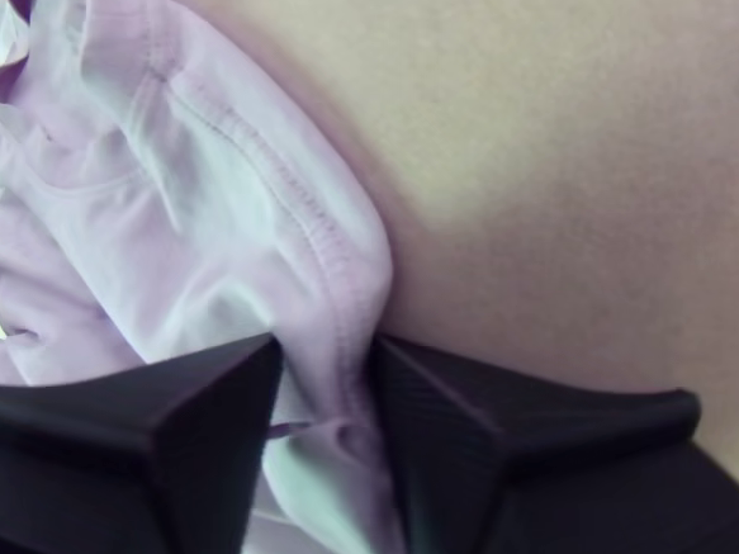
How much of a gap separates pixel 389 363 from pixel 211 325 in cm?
5.3

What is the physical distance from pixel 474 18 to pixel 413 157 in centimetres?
3.3

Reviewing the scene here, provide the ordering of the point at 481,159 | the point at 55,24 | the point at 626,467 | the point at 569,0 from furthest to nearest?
the point at 55,24
the point at 481,159
the point at 569,0
the point at 626,467

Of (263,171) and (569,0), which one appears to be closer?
(569,0)

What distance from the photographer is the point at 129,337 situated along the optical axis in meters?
0.136

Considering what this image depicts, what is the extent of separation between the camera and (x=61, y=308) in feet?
0.543

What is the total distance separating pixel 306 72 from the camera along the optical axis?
9.7cm

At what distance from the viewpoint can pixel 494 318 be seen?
9.7cm

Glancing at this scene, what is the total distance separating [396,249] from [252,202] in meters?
0.036

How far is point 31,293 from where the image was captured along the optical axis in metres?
0.170

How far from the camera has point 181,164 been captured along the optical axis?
0.109 metres

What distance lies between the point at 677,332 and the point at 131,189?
158 millimetres

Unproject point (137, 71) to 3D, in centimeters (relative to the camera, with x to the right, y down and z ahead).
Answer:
(-6.8, -6.0, 10.4)

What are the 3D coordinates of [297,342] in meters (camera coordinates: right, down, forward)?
(-0.017, 0.016, 0.100)

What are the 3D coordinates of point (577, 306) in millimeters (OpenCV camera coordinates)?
(45, 7, 86)

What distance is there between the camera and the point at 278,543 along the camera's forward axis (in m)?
0.131

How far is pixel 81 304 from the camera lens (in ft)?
0.532

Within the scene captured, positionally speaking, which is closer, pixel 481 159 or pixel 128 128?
pixel 481 159

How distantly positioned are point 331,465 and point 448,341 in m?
0.045

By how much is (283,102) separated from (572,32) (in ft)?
0.218

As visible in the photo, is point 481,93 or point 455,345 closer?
point 481,93

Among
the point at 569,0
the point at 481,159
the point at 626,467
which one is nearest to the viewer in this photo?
the point at 626,467

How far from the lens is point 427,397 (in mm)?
71
